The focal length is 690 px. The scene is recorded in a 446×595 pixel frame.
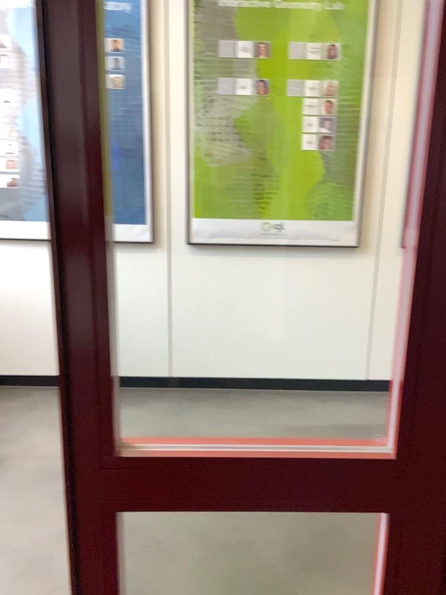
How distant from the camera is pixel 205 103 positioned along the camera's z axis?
3.40 metres

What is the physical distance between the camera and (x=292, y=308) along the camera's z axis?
3.75 metres

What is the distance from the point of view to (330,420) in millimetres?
3641

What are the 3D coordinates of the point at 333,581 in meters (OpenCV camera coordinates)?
(0.38, 0.98, 2.33)

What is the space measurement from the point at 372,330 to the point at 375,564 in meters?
2.82

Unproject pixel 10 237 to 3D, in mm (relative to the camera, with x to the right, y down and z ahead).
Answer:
(-1108, -310, 3625)

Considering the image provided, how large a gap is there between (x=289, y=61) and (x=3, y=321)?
202 centimetres

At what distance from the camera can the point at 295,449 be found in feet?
3.23

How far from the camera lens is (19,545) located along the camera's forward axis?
8.18ft

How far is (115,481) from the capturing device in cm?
100

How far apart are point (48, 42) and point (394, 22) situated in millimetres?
2826

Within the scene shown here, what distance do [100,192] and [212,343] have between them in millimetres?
2920

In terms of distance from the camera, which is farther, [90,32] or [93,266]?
[93,266]

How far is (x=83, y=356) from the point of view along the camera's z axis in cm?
93

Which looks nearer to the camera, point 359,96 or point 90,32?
point 90,32

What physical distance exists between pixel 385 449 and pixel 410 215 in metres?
0.35

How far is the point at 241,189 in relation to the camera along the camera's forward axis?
11.6 ft

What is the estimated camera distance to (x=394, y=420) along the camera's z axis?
3.24 feet

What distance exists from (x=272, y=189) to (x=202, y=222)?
0.40m

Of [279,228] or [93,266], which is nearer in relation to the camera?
[93,266]

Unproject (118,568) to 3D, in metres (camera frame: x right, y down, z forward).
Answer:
(-0.35, 0.90, 2.28)

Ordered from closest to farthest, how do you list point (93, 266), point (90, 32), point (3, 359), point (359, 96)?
1. point (90, 32)
2. point (93, 266)
3. point (359, 96)
4. point (3, 359)

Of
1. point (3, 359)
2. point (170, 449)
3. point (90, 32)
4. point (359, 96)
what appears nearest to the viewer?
point (90, 32)
